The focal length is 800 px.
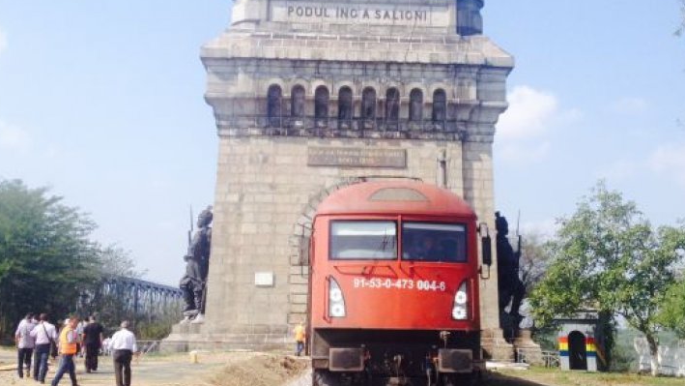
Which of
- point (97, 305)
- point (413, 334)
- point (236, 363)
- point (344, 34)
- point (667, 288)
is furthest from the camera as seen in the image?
point (97, 305)

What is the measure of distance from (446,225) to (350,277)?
6.02ft

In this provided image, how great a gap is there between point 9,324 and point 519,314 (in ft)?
77.2

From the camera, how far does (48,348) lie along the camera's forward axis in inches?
704

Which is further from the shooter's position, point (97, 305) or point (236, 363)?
point (97, 305)

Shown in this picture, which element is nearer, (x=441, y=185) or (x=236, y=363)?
(x=236, y=363)

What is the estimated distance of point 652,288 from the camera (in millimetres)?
37848

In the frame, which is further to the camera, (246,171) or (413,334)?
(246,171)

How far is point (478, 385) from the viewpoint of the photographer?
40.9ft

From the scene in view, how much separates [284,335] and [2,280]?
53.8 ft

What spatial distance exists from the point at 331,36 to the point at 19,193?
18912 millimetres

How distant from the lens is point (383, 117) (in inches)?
1143

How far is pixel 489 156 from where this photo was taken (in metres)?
29.5

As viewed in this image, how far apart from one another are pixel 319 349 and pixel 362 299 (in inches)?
39.7

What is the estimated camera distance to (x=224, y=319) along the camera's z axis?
2746 centimetres

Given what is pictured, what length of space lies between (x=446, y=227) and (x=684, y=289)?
21.7 meters

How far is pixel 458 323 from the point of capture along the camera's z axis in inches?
480

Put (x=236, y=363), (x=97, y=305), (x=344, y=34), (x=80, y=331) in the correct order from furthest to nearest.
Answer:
(x=97, y=305)
(x=344, y=34)
(x=80, y=331)
(x=236, y=363)

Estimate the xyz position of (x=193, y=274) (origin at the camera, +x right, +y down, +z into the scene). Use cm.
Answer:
(-540, 295, 2929)

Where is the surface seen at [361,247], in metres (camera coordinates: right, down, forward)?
(0.31, 0.86, 12.63)

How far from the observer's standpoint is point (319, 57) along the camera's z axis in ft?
94.8

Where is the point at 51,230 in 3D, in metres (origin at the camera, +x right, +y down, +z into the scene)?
(-14.00, 1.81, 39.18)

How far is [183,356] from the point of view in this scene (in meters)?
26.2
